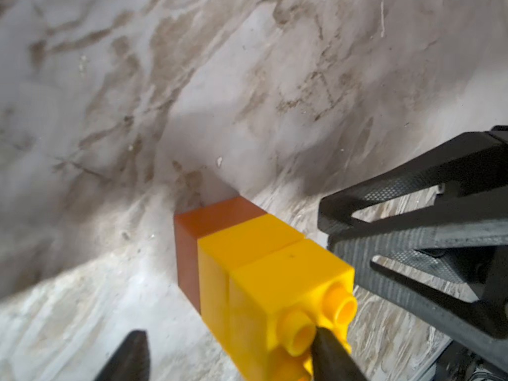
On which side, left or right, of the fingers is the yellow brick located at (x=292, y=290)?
That's right.
